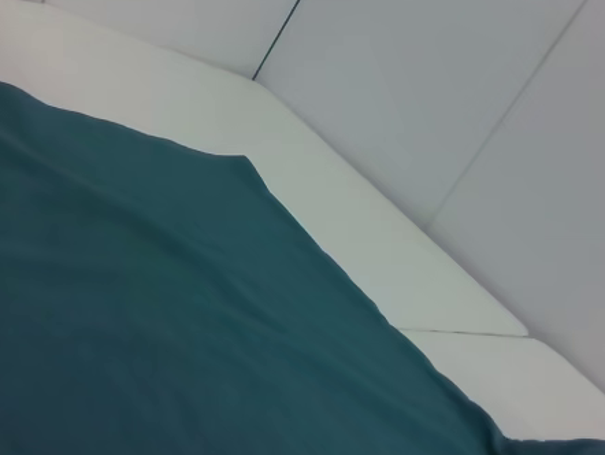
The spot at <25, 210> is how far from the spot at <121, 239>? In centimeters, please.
7.0cm
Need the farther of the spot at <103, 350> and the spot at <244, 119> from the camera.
The spot at <244, 119>
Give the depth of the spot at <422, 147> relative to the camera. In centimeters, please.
108.9cm
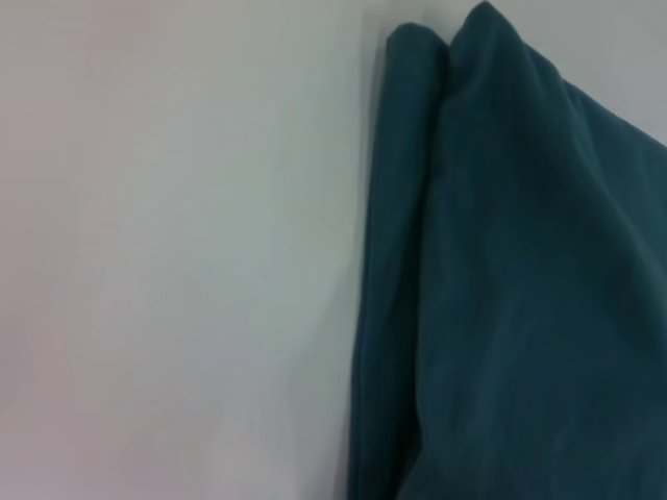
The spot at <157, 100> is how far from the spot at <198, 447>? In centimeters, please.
10.4cm
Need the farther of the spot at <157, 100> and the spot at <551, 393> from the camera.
The spot at <551, 393>
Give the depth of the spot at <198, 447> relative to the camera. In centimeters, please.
17.9cm
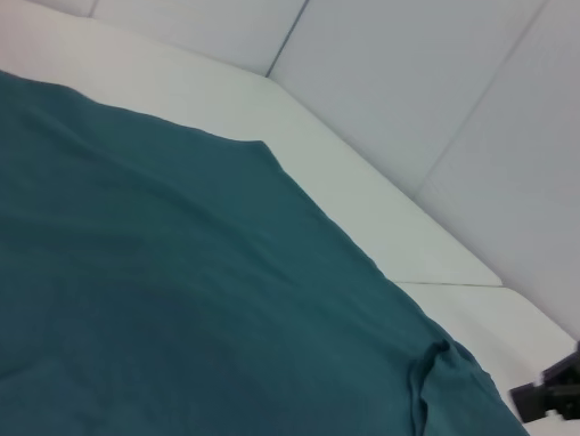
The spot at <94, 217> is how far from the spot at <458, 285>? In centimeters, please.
47.7cm
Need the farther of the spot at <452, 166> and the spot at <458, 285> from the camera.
The spot at <452, 166>
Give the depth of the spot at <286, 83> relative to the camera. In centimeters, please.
124.7cm
